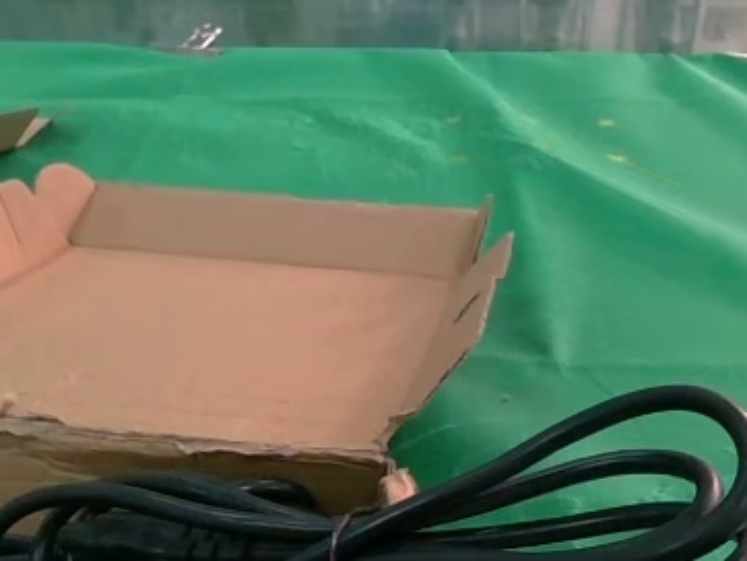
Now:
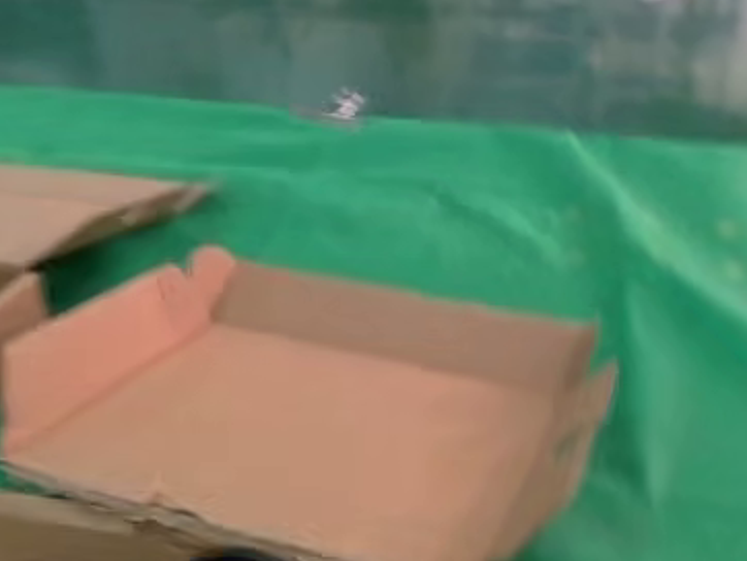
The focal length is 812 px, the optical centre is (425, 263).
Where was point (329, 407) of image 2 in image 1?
[206, 310]
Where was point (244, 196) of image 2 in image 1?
[98, 126]
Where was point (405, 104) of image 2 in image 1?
hidden
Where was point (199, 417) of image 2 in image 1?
[56, 331]
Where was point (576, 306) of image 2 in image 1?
[464, 200]
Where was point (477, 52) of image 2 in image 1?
[343, 24]
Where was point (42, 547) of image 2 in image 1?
out of view
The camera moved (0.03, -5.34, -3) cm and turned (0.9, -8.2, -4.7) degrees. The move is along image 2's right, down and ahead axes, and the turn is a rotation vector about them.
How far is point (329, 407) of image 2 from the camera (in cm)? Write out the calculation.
In image 1: (206, 310)
Lens distortion: small
Corrected for the turn = (206, 310) rotated by (-0.9, 8.2, 4.7) degrees = (323, 308)
Parallax in y = 308 − 407 = -99 px
Pixels from centre = 308 − 263 = 45 px
Depth = (focal length × move down − pixels from centre × move ahead) / parallax = (812 × (-5.34) − 45 × (-3)) / (-99) = (-4336.08 − (-135)) / (-99) = -4201.08 / (-99) = 42.4 cm
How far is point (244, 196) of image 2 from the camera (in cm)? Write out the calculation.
In image 1: (98, 126)
Lens distortion: small
Corrected for the turn = (98, 126) rotated by (-0.9, 8.2, 4.7) degrees = (238, 124)
Parallax in y = 124 − 196 = -72 px
Pixels from centre = 124 − 263 = -139 px
Depth = (focal length × move down − pixels from centre × move ahead) / parallax = (812 × (-5.34) − (-139) × (-3)) / (-72) = (-4336.08 − 417) / (-72) = -4753.08 / (-72) = 66.0 cm
